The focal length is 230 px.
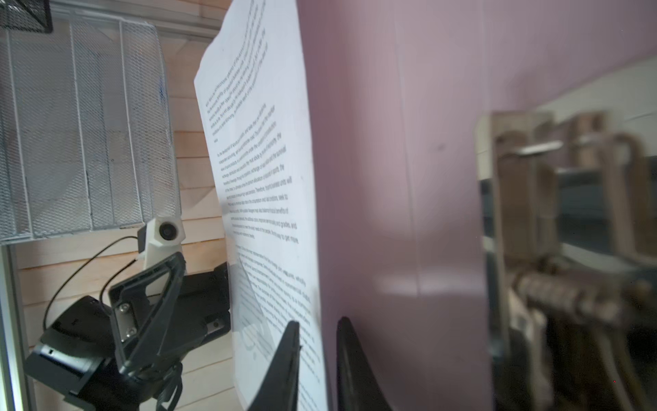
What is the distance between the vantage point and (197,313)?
0.792ft

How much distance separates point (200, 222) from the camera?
53.9 cm

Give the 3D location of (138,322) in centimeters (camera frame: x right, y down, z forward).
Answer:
(-13.9, 9.1, 18.3)

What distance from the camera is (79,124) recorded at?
16.46 inches

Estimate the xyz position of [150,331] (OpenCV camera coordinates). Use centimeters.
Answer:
(-12.4, 9.3, 17.6)

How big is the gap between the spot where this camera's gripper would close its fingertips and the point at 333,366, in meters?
0.019

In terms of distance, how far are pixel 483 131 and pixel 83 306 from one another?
1.185 ft

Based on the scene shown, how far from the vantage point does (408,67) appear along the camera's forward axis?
0.064 metres

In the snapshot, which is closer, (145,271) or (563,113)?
(563,113)

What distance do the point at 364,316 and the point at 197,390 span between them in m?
0.651

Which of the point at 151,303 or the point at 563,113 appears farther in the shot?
the point at 151,303

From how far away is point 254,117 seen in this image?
128mm

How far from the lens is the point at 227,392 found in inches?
22.25

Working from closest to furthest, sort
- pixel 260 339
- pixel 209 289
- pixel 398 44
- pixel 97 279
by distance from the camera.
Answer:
pixel 398 44 < pixel 260 339 < pixel 209 289 < pixel 97 279

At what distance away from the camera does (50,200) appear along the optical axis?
0.399 m

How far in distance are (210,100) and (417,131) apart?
0.181 meters

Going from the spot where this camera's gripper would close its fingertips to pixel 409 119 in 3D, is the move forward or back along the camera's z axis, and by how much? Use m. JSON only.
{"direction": "back", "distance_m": 0.029}

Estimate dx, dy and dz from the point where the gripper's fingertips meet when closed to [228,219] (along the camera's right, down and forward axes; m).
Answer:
(-0.083, -0.034, 0.135)

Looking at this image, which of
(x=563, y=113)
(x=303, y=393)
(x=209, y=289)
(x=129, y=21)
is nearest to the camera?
(x=563, y=113)

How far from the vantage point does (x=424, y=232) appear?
65 mm

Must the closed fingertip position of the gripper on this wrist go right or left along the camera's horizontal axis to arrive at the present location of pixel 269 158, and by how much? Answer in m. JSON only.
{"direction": "left", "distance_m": 0.021}

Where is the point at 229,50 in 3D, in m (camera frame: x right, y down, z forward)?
(-0.051, -0.087, 0.142)

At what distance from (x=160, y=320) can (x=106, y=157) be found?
0.411 meters

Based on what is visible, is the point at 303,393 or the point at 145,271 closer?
the point at 303,393

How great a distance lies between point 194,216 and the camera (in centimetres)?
53.4

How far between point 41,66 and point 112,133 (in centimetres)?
13.6

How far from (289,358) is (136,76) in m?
0.505
